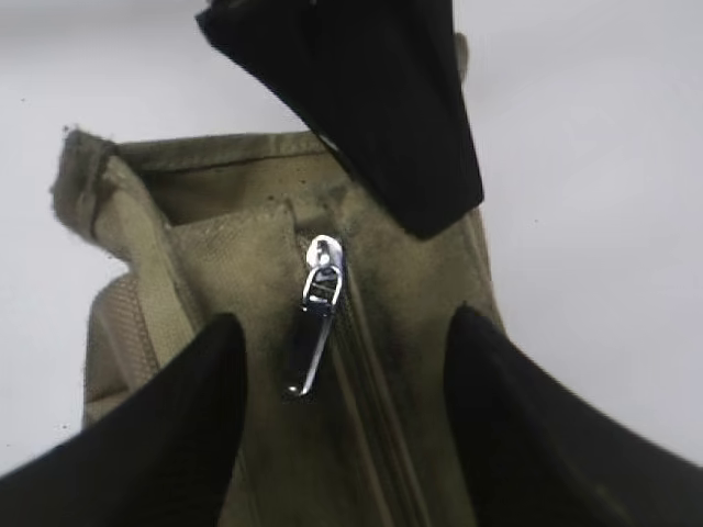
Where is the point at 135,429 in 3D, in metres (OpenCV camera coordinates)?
(-0.031, 0.026, 0.076)

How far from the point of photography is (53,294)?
12.60 inches

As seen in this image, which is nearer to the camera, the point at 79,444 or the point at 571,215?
the point at 79,444

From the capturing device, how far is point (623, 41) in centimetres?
40.7

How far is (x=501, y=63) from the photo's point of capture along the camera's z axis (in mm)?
388

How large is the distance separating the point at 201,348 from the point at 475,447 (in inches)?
2.13

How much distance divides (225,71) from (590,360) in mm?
306

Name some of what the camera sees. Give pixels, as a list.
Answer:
- yellow bag (428, 331)

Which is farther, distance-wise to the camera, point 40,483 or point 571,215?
point 571,215

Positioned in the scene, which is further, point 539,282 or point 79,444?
point 539,282

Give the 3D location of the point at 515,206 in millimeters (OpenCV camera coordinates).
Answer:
(109, -25, 362)

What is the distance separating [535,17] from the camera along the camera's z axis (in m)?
0.400

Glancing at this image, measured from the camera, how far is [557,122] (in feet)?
1.255

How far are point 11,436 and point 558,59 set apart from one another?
425mm

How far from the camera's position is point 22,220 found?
0.326 metres

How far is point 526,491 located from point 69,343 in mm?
307

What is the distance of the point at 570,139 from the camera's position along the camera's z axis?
1.250ft

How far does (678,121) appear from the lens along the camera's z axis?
0.395m
